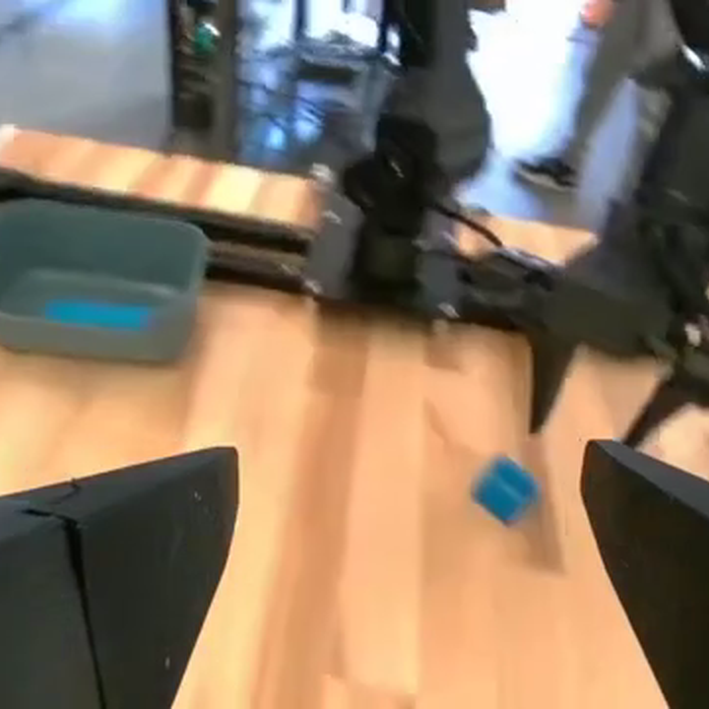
[INFO] the blue cube left/right of gripper: Right
[INFO] end effector advance needed to reach the blue cube: 0.245m
